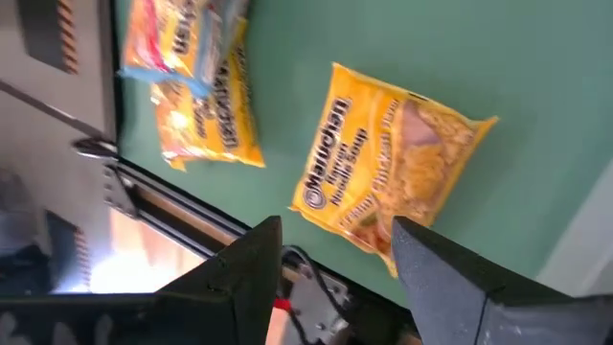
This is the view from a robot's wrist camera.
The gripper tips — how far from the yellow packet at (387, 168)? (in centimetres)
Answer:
around 13 cm
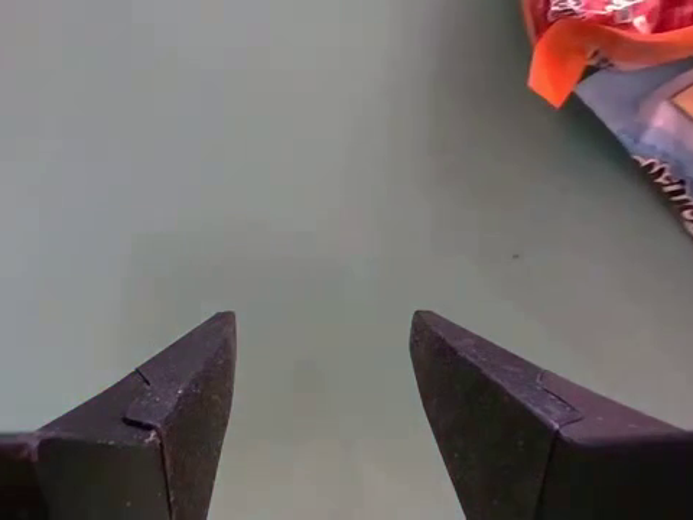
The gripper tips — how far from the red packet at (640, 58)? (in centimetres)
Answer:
around 9 cm
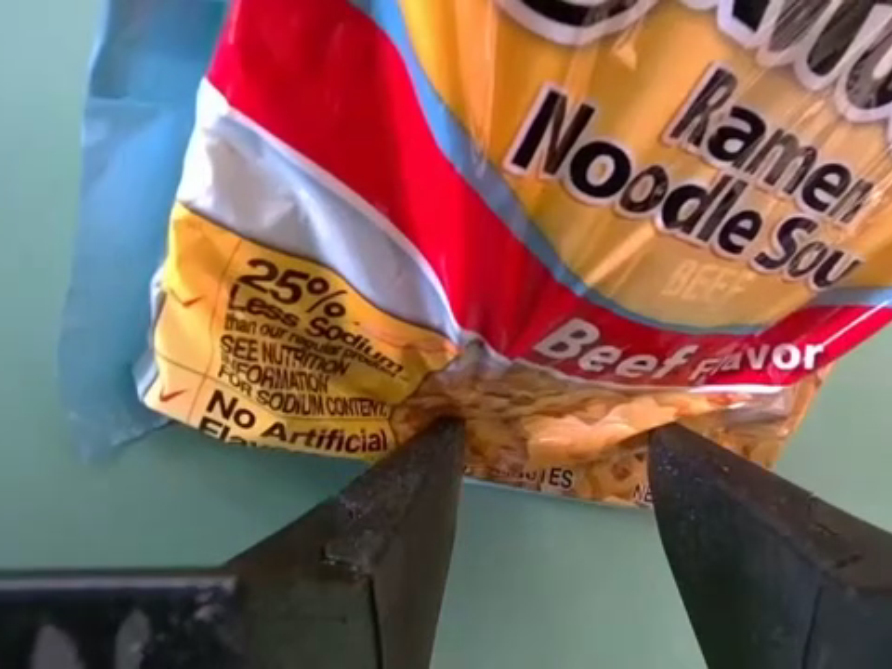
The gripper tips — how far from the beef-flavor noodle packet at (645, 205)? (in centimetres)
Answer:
around 6 cm
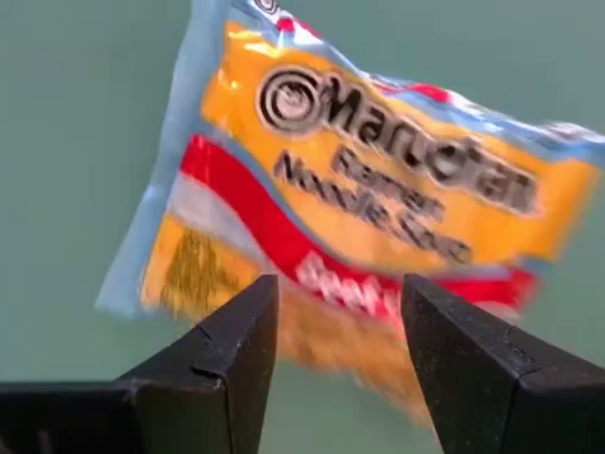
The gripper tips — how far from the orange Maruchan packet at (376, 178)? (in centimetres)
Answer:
around 4 cm
